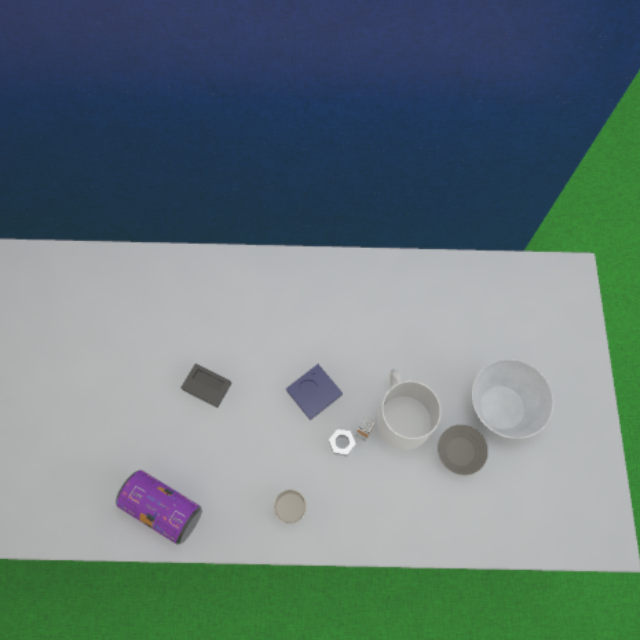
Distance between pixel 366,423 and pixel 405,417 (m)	0.09
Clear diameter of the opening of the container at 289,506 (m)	0.05
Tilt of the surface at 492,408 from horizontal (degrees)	0
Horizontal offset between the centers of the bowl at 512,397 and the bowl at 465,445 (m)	0.11
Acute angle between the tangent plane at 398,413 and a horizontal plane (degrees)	0
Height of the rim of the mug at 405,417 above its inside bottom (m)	0.09
